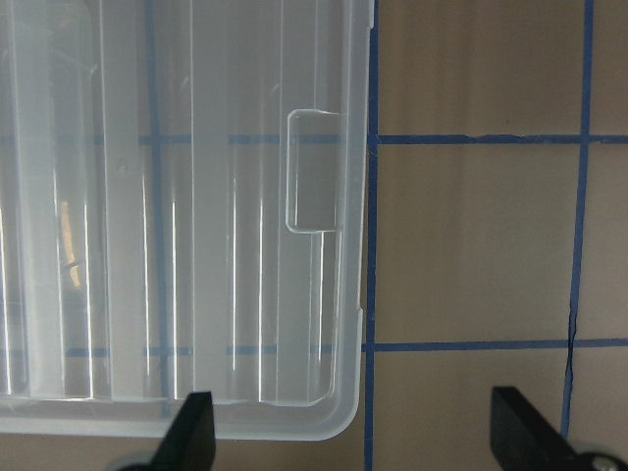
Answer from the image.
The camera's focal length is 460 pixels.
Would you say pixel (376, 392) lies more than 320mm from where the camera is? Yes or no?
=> yes
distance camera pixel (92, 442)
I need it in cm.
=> Around 54.0cm.
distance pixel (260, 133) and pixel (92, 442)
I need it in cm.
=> Roughly 41.3cm in a straight line.
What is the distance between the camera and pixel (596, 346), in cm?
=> Maybe 54.7cm.
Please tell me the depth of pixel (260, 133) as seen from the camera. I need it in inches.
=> The depth is 19.7in.
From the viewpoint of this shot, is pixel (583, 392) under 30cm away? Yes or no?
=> no
